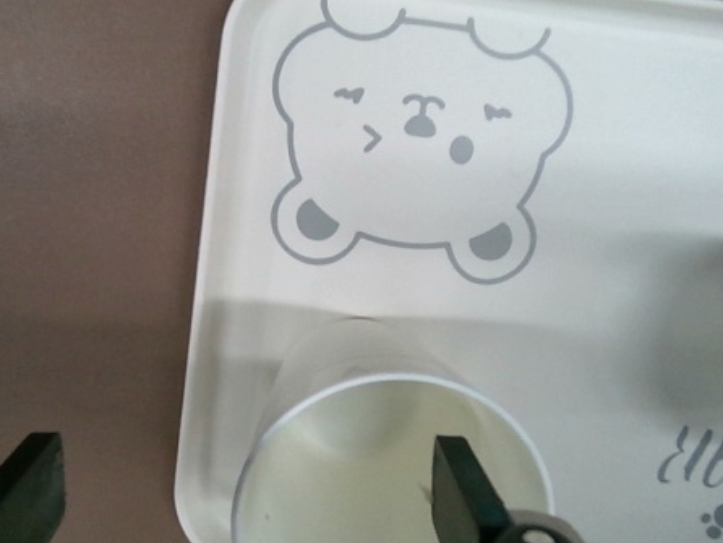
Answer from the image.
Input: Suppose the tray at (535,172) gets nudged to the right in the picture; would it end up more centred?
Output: No.
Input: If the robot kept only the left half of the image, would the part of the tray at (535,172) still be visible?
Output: No.
